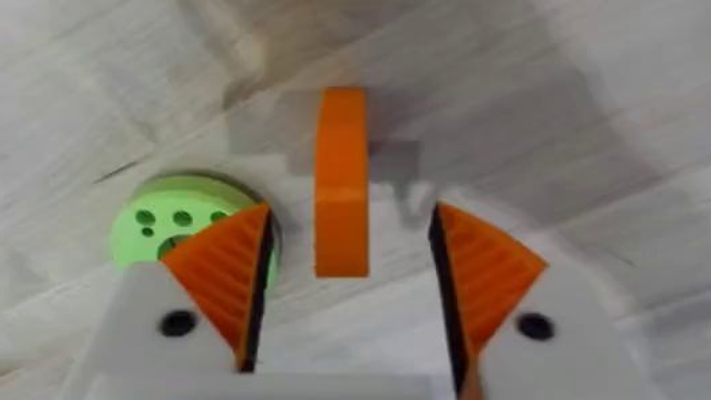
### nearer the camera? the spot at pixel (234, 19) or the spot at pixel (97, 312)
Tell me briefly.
The spot at pixel (234, 19), it seems.

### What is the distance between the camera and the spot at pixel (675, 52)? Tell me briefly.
Depth: 21.9cm.

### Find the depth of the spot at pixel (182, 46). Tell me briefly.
That's 22.1cm.

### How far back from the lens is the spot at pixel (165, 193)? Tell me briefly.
Close to 24.2cm.

